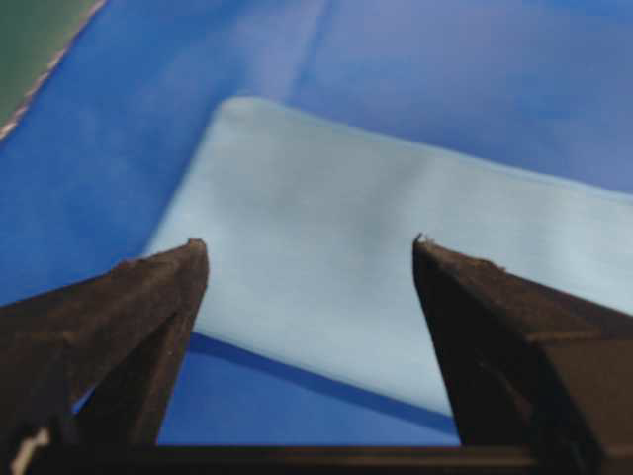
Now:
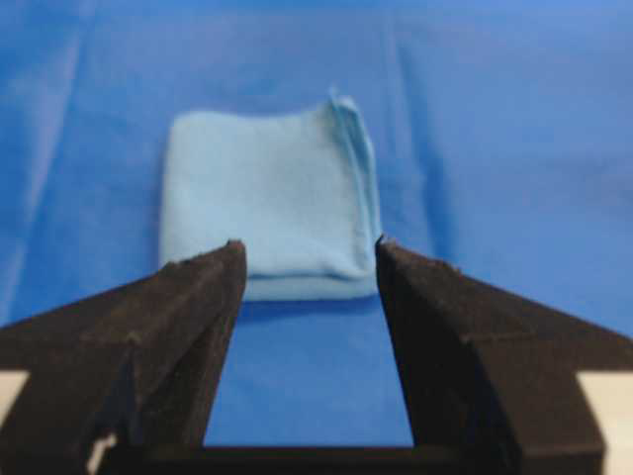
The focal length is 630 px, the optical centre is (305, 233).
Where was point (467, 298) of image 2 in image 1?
on the gripper
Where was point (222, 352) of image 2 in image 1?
on the gripper
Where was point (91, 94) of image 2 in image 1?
[333, 59]
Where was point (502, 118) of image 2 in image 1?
out of view
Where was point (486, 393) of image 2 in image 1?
on the gripper
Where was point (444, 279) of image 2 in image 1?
on the gripper
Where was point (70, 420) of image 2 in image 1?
on the gripper
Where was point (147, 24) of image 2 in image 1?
out of view
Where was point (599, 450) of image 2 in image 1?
on the gripper
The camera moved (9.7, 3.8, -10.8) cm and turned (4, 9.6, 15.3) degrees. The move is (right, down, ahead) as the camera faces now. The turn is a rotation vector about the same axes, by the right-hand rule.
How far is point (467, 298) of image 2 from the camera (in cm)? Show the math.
Same point in image 1: it moves with the camera, so can't triangulate
Depth by eye ~ 11.3 cm
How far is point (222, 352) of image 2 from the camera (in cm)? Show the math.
Same point in image 1: it moves with the camera, so can't triangulate
Depth by eye ~ 14.6 cm
